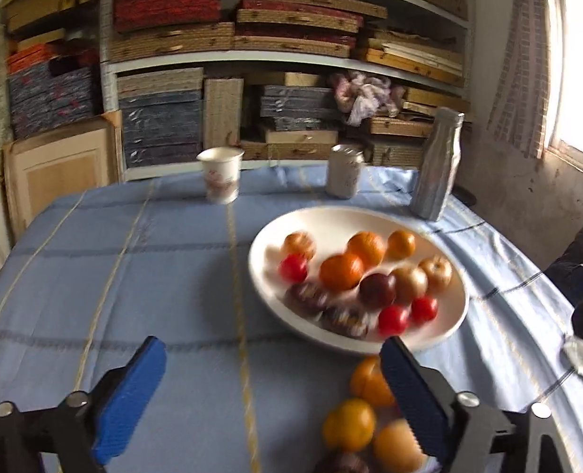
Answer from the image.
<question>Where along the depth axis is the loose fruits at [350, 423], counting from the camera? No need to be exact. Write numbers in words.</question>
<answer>one hundred sixty-three millimetres</answer>
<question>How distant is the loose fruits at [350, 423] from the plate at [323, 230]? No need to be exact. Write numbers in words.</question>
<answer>two hundred seventy-nine millimetres</answer>
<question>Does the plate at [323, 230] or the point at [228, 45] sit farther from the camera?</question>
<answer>the point at [228, 45]</answer>
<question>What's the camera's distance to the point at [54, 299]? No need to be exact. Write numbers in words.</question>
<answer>two hundred fifty-nine millimetres</answer>
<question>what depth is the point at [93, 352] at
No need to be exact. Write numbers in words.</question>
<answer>two hundred fifteen millimetres</answer>
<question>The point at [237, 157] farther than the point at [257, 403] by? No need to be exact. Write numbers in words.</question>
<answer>two hundred sixty-five millimetres</answer>
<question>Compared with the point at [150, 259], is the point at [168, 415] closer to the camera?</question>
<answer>yes</answer>
